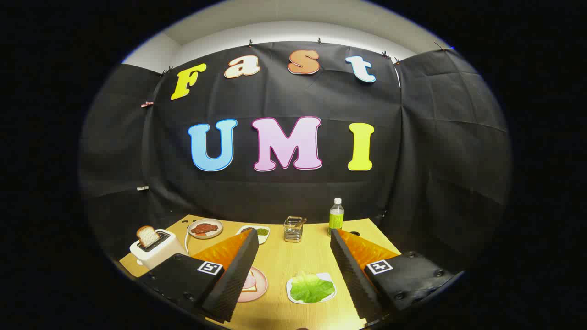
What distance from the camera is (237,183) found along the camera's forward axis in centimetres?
81.3

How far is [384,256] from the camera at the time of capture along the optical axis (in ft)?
0.26

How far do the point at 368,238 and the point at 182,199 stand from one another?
117.9 cm

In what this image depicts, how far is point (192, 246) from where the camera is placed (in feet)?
1.57

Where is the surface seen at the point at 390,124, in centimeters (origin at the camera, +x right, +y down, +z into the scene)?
(59.5, -34.6, 79.4)

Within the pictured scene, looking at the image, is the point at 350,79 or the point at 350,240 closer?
the point at 350,240

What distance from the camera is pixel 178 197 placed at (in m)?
0.82

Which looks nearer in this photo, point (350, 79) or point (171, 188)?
point (350, 79)

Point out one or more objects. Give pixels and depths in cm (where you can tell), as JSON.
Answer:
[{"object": "wooden bench", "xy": [293, 256], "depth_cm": 50.7}, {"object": "green bottle", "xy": [336, 216], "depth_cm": 59.7}, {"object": "small white tray", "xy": [326, 276], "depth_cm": 37.4}, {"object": "wire holder", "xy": [293, 229]}, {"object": "pink plate", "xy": [260, 284]}]

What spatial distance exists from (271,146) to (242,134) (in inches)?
7.17

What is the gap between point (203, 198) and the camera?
0.82 m

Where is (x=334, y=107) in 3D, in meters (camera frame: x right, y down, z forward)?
(0.207, -0.415, 0.767)

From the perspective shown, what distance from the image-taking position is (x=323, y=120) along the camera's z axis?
2.552 feet

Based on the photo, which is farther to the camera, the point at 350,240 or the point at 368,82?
the point at 368,82

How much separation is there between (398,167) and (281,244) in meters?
0.89

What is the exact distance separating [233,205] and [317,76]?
1034 mm

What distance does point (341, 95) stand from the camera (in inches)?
29.73

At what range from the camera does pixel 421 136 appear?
67.3 cm
